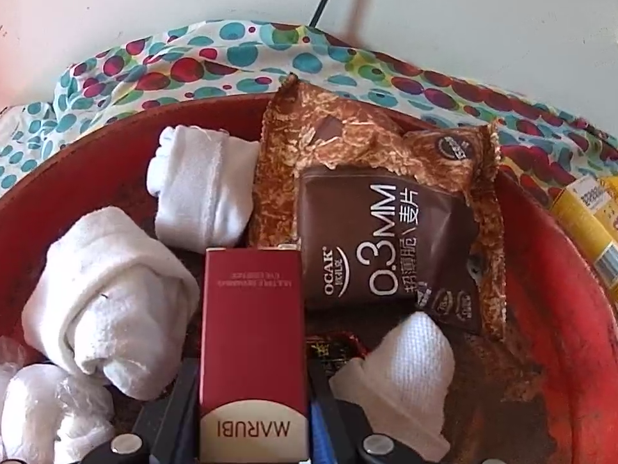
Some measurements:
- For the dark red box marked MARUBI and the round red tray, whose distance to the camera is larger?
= round red tray
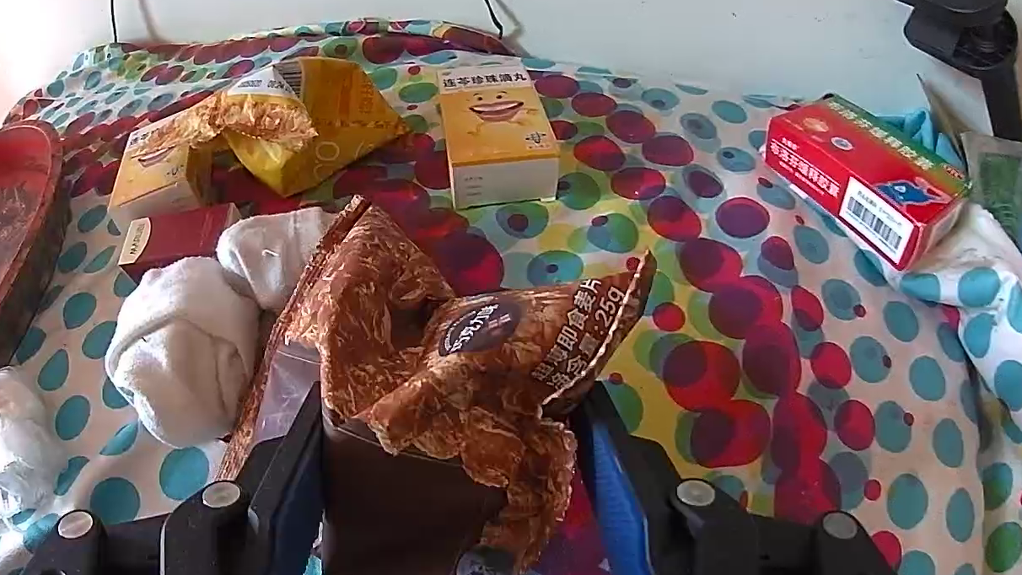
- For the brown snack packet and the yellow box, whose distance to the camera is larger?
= yellow box
